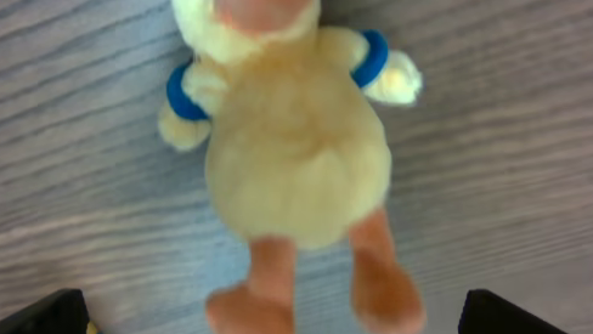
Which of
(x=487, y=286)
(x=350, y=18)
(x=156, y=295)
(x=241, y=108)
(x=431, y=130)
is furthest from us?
(x=487, y=286)

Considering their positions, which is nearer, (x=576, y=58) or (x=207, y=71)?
(x=207, y=71)

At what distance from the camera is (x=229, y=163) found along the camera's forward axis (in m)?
0.119

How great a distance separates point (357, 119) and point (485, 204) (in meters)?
0.126

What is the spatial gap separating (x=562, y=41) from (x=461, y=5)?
5.0cm

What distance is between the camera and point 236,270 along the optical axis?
0.703 ft

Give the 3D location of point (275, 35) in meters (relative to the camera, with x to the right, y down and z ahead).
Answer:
(-0.006, -0.039, 0.116)

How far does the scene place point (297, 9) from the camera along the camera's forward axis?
109 mm

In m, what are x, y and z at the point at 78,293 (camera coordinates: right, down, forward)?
(-0.053, 0.031, 0.091)

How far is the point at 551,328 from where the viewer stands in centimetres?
7.5

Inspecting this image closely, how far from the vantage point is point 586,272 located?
0.240m

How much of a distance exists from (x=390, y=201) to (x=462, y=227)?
1.77 inches

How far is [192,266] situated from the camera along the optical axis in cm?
21.0

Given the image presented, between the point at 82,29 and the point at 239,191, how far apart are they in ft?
0.330

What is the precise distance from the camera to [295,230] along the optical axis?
12.0 cm

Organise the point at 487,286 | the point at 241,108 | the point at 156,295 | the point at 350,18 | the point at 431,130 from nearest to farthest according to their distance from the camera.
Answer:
1. the point at 241,108
2. the point at 350,18
3. the point at 431,130
4. the point at 156,295
5. the point at 487,286

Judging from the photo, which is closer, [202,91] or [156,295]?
[202,91]

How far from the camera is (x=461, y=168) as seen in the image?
0.201 meters

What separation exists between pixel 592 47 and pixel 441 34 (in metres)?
0.069

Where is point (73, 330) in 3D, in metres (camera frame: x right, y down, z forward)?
(-0.052, 0.038, 0.087)

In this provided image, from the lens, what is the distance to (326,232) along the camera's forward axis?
0.122 metres

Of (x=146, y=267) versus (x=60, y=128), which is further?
(x=146, y=267)

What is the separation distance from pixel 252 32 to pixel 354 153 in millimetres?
46
